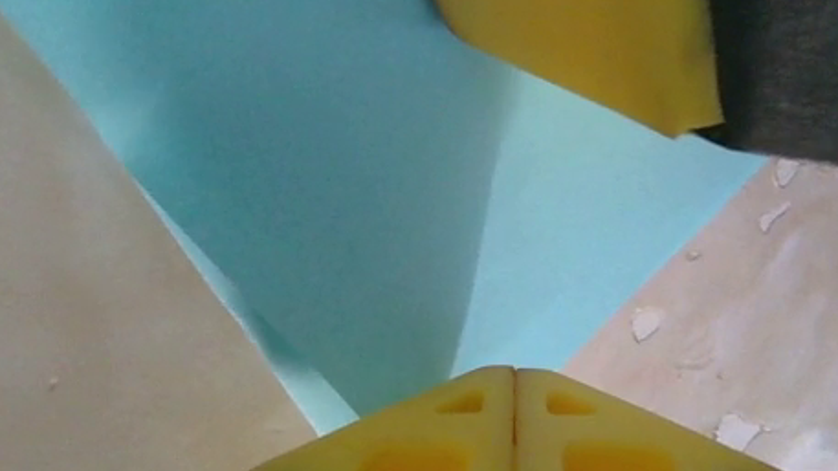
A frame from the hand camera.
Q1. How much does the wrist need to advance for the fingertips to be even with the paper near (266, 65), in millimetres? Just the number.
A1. 8

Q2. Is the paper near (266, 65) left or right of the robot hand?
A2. left

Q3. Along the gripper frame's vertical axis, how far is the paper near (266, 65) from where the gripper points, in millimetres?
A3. 44 up

